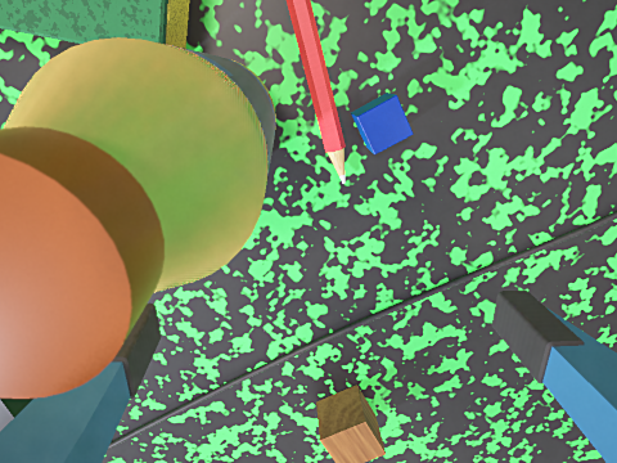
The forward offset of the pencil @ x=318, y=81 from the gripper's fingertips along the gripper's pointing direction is 9.4 cm.
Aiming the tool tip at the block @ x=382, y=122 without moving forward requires 3.1 cm to the right and 3.9 cm up.
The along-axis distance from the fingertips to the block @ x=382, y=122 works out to 8.4 cm.
